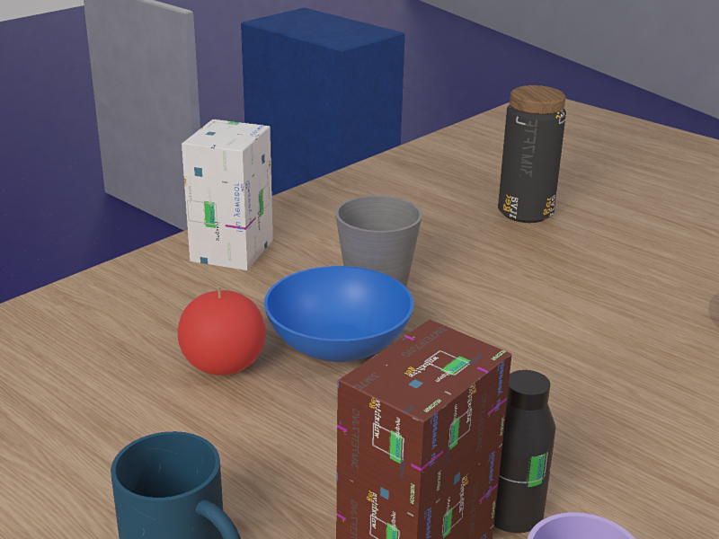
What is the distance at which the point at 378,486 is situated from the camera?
0.62m

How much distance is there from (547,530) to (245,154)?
55.2cm

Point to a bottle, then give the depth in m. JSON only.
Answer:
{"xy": [525, 453], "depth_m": 0.686}

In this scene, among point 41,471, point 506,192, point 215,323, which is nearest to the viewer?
point 41,471

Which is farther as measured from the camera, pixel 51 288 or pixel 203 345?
pixel 51 288

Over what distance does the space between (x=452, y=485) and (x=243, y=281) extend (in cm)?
46.6

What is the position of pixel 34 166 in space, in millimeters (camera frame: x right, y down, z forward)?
(-1145, -363, 3524)

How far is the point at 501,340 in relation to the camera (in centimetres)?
94.9

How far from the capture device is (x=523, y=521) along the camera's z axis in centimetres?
71.5

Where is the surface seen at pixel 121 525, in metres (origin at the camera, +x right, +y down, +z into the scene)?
(-0.157, 0.169, 0.658)

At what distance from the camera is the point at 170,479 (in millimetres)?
710

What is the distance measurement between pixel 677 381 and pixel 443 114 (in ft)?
10.73

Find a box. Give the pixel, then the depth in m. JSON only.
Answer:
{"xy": [228, 193], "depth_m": 1.024}

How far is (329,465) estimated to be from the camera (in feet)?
2.57

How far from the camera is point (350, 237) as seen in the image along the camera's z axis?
3.184 feet

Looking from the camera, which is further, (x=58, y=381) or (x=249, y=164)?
(x=249, y=164)

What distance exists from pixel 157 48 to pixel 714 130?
227.6 centimetres

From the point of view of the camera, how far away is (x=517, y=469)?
27.28 inches

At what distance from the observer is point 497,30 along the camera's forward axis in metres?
5.24
